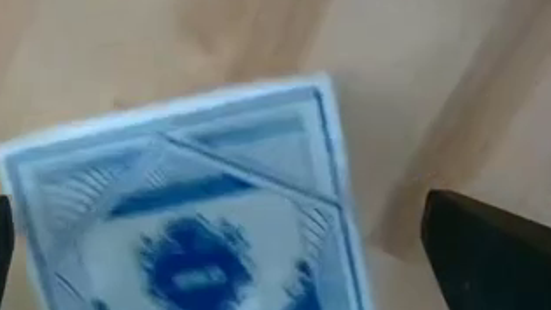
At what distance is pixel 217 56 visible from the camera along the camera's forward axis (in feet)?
0.401

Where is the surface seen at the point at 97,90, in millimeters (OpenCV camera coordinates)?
(-39, -14, 121)

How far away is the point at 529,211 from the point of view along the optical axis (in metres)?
0.137

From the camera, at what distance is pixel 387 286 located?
0.137 metres

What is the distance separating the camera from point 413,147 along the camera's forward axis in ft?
0.430

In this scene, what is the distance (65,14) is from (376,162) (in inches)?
2.96

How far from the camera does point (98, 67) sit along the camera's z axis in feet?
0.394

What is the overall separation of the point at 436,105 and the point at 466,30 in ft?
0.055

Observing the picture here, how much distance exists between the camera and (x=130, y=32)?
4.70 inches

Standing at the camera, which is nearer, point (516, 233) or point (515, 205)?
point (516, 233)

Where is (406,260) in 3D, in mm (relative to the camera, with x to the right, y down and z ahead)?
(29, 23, 137)

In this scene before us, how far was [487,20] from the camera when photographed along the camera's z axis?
127 millimetres

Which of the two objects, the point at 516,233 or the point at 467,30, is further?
the point at 467,30

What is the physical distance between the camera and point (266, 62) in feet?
0.406

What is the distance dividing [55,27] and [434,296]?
10.4 centimetres

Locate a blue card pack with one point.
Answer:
(189, 272)

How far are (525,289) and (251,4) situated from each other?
0.072 metres
